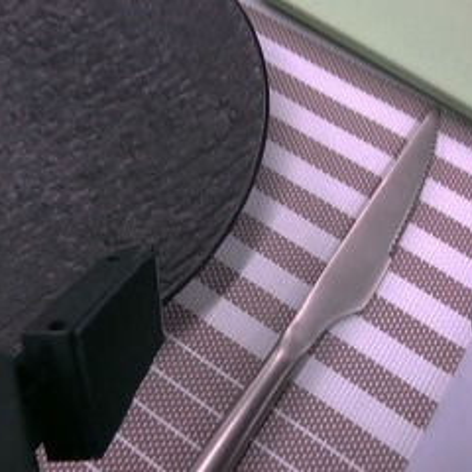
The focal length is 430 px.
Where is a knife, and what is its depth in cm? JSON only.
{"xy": [351, 280], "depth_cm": 17.4}
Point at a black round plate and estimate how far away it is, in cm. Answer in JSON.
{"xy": [69, 113], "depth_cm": 19.5}
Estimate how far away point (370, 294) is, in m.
0.173
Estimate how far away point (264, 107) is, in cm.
17.9
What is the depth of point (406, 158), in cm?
18.9
